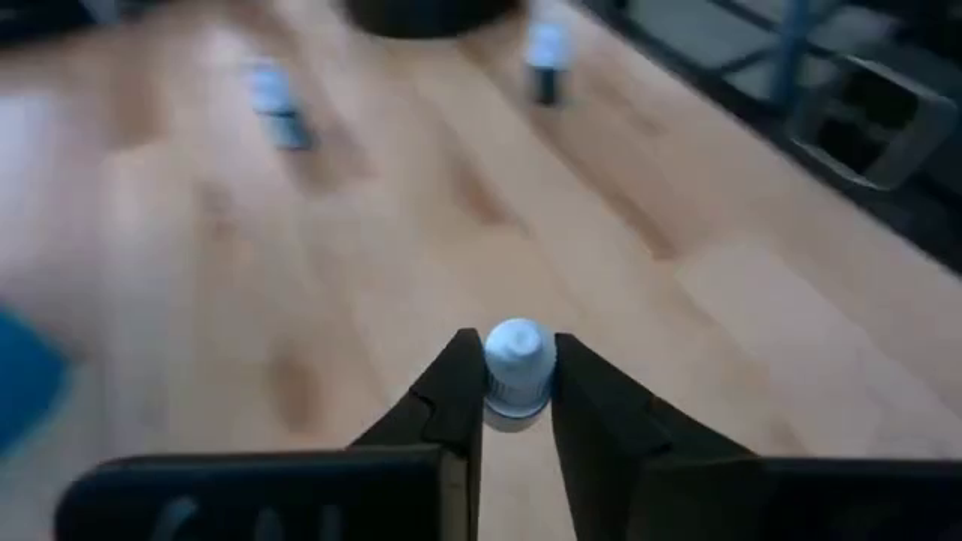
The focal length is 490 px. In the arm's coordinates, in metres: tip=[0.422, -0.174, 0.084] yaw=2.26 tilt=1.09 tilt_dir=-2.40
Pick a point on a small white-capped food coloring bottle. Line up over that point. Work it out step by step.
Small white-capped food coloring bottle: pixel (519, 373)
Going straight down, the gripper lands at: (536, 471)
Offset right in the picture ≈ -0.002 m
Offset up in the picture ≈ -0.012 m (measured in the arm's xy plane; from this camera angle, the point appears above the landing spot)
Picture right, in the arm's axes = (cos(yaw), sin(yaw)) = (cos(2.26), sin(2.26)) = (-0.636, 0.772)
Picture up, in the arm's axes = (-sin(yaw), cos(yaw)) = (-0.772, -0.636)
Move = offset right × picture right + offset up × picture up = -0.002 × (-0.636, 0.772) + (-0.012) × (-0.772, -0.636) = (0.011, 0.006) m
Goal = tip + move = (0.422, -0.174) + (0.011, 0.006) = (0.433, -0.168) m
Distance to move = √(0.011² + 0.006²) = 0.013 m
Lined up before moving (within 0.02 m)? 0.013 < 0.02, so yes
